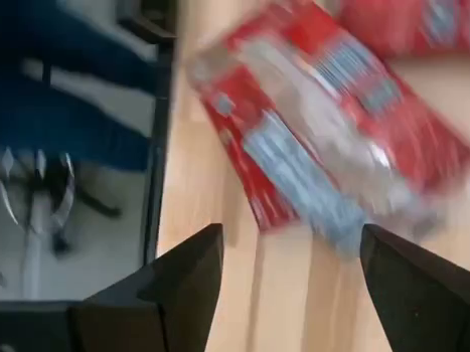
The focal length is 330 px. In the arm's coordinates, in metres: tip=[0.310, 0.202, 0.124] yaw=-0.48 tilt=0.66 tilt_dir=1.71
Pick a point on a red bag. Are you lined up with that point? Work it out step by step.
Red bag: pixel (340, 125)
Spot straight below the gripper: (356, 236)
Offset right in the picture ≈ -0.008 m
Offset up in the picture ≈ 0.084 m
Picture right, in the arm's axes = (cos(yaw), sin(yaw)) = (cos(-0.48), sin(-0.48)) = (0.887, -0.462)
Picture up, in the arm's axes = (-sin(yaw), cos(yaw)) = (0.462, 0.887)
Move = offset right × picture right + offset up × picture up = -0.008 × (0.887, -0.462) + 0.084 × (0.462, 0.887) = (0.032, 0.078) m
Target = tip + move = (0.310, 0.202) + (0.032, 0.078) = (0.342, 0.280) m
Length of the move = √(0.032² + 0.078²) = 0.084 m
Lined up (within 0.02 m)? 0.084 ≥ 0.02, so no
